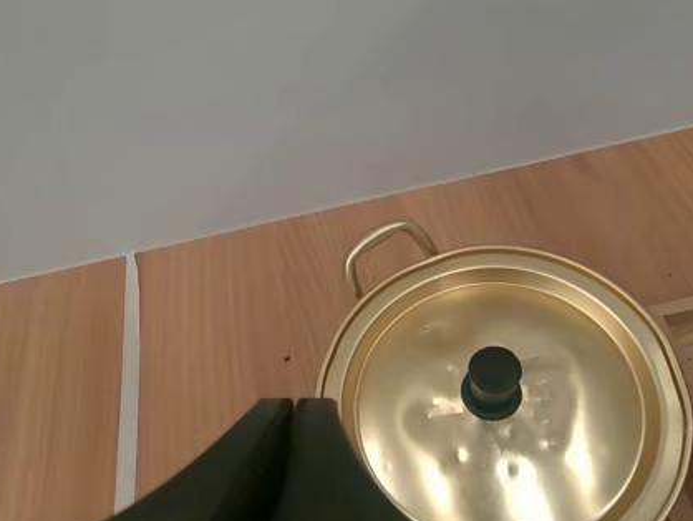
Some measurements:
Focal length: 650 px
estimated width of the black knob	2.5 centimeters.
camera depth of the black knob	27.8 centimeters.
